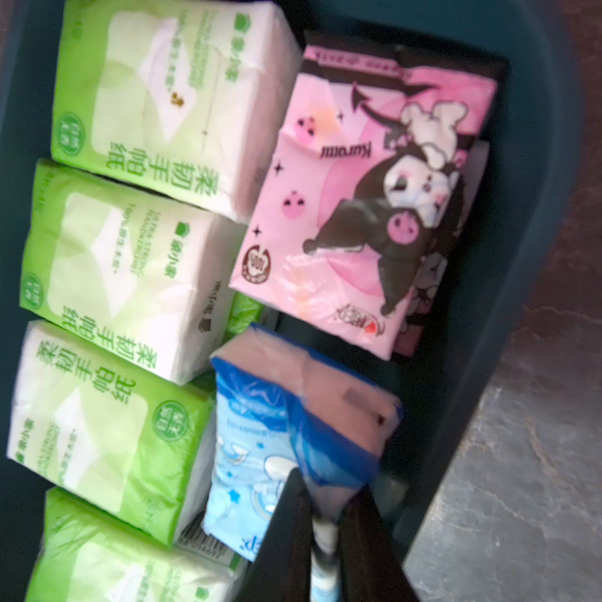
To center on the storage box at (x=540, y=209), the arm must translate right.
To center on the blue packet at (x=259, y=452), the arm must translate left.
In the wrist view, the vertical jog that puts the tool tip in line with the blue packet at (x=259, y=452) is 0.8 cm up.
Only counting the approach direction, the storage box at (x=540, y=209) is forward of the fingertip plane by 1.1 cm.
